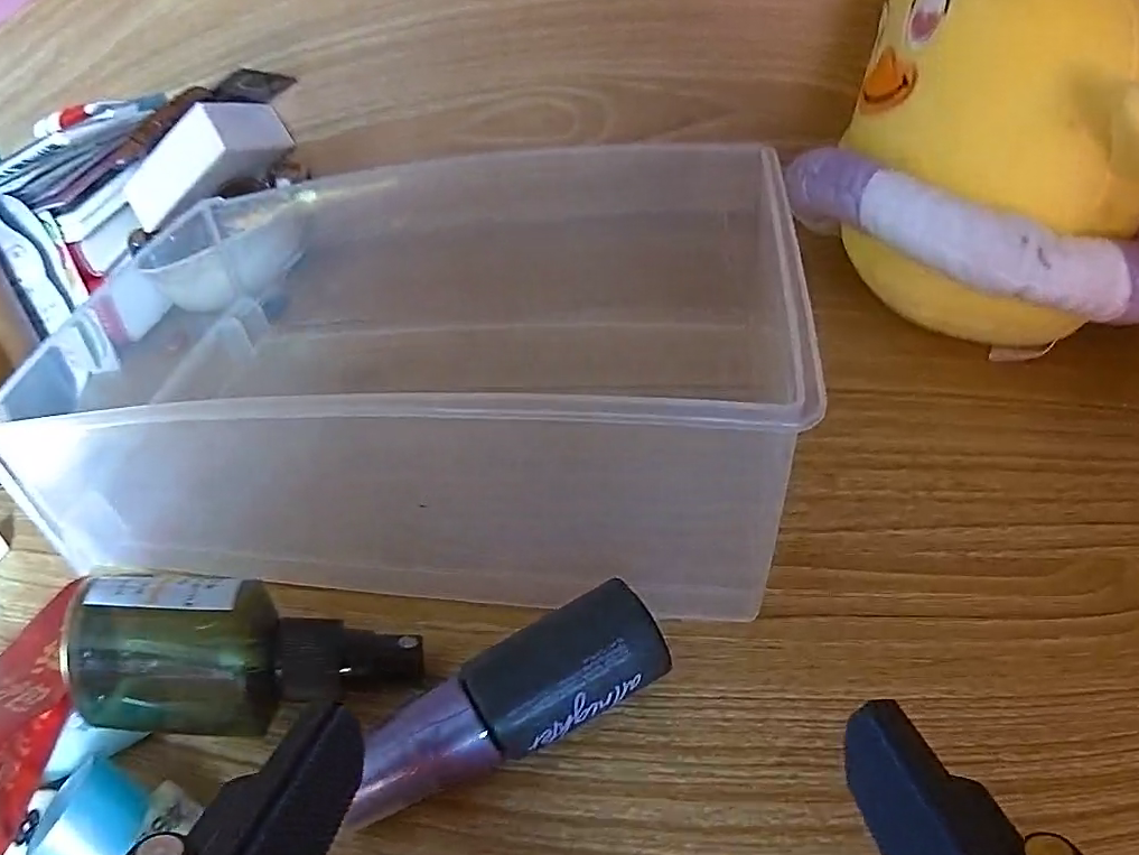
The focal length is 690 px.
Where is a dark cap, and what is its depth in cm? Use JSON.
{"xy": [553, 677], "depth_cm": 14.8}
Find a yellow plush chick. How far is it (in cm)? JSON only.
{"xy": [1019, 65], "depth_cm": 14.9}
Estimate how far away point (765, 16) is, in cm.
26.4
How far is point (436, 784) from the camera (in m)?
0.144
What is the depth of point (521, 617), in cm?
18.9
